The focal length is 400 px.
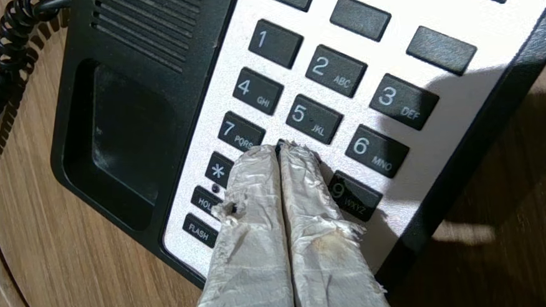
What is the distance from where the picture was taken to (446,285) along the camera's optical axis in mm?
152

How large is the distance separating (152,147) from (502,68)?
122 mm

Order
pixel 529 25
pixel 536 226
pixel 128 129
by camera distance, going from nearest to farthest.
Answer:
pixel 529 25
pixel 536 226
pixel 128 129

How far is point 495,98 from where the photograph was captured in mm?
103

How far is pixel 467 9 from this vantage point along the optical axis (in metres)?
0.102

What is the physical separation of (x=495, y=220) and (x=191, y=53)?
120 millimetres

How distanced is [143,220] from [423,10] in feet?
0.425

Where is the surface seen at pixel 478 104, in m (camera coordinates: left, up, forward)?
(-0.051, 0.012, 0.105)

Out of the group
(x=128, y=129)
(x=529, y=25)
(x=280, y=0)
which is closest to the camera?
(x=529, y=25)

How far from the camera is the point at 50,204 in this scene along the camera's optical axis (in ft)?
0.752

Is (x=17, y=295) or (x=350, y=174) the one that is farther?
(x=17, y=295)

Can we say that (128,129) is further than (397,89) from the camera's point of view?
Yes

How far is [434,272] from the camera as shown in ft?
0.502

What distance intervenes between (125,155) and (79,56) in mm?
44

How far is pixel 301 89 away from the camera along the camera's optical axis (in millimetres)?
123

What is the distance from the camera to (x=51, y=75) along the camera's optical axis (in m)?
0.217

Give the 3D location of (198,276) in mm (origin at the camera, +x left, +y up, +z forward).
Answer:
(30, -49, 155)

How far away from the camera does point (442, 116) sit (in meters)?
0.108

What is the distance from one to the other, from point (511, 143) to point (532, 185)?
16mm

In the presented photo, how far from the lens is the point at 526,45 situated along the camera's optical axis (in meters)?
0.099

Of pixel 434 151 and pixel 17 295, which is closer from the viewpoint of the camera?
pixel 434 151

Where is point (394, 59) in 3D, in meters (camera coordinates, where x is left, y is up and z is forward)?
(-0.032, 0.025, 0.111)

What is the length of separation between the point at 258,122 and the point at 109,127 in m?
0.078
